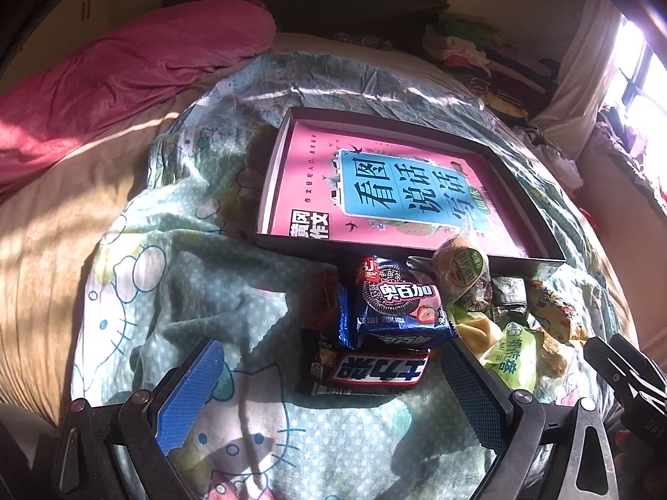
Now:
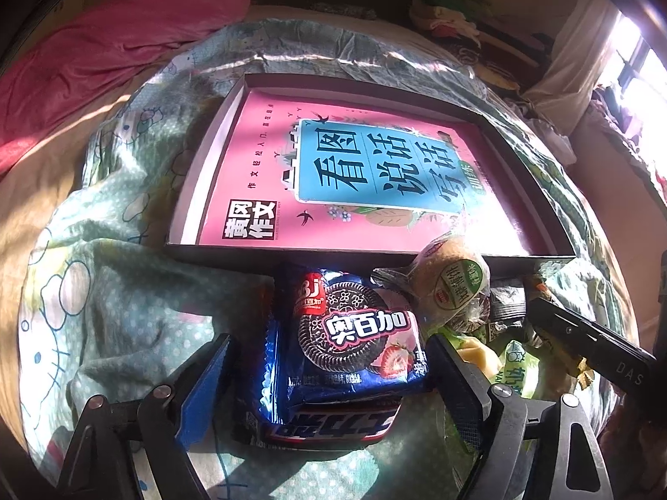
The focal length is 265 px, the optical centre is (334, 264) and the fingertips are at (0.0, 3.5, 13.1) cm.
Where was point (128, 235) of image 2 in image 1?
[209, 228]
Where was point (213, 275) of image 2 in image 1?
[288, 260]
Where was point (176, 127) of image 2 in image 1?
[236, 147]
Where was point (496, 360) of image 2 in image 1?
[498, 330]
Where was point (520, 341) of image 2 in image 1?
[518, 323]
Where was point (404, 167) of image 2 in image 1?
[424, 192]
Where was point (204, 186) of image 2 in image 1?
[270, 197]
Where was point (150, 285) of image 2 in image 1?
[231, 267]
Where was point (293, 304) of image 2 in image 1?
[355, 276]
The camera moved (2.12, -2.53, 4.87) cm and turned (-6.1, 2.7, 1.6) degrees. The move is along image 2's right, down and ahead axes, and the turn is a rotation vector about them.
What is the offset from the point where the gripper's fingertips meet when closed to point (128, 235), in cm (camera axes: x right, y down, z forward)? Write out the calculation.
Same point in image 1: (209, 228)
Lens distortion: too large to triangulate
Depth by eye ~ 12.3 cm
Right of the camera ~ -12.3 cm
Down from the camera ~ -1.7 cm
From the fingertips = (right, down, depth) - fingertips = (-12.3, -1.7, 12.3) - (0.0, 3.5, 13.1) = (-12.3, -5.2, -0.8) cm
Would the fingertips close on that exact spot? no
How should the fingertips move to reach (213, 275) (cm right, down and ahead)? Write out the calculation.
Same point in image 1: (288, 260)
Lens distortion: too large to triangulate
Depth by eye ~ 12.3 cm
Right of the camera ~ -6.0 cm
Down from the camera ~ 0.5 cm
From the fingertips = (right, down, depth) - fingertips = (-6.0, 0.5, 12.3) - (0.0, 3.5, 13.1) = (-6.0, -3.0, -0.8) cm
Would the fingertips close on that exact spot? no
